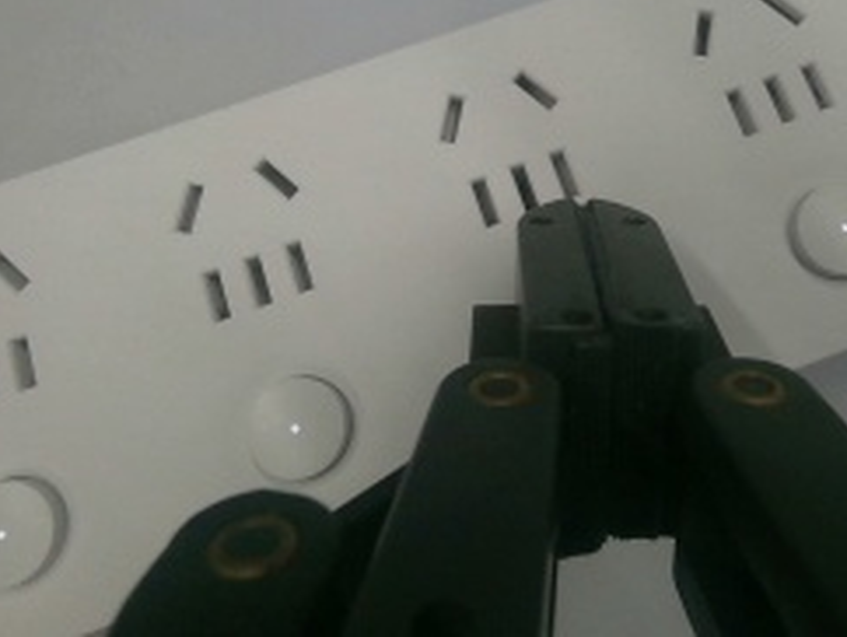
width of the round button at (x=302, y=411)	14 mm
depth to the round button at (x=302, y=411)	108 mm
